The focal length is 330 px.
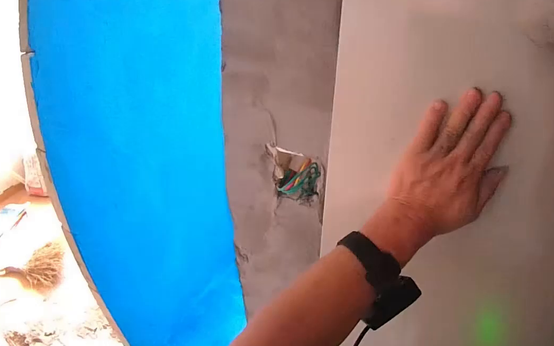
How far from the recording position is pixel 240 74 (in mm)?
409

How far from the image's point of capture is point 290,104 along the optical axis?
398 mm

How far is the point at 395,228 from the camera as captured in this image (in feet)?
1.055

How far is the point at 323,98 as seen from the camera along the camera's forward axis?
37.7cm

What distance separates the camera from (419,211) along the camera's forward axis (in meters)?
0.315

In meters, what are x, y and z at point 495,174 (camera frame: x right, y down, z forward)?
(0.232, 0.004, 0.293)

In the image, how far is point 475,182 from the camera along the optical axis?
0.294 metres

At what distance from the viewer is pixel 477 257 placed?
355 millimetres

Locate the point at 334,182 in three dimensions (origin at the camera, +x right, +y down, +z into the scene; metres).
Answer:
(0.069, 0.011, 0.391)

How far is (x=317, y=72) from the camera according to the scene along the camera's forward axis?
1.195 feet

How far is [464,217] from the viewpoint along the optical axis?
1.003 feet

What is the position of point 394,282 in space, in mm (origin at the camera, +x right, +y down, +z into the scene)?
(117, 114, 305)
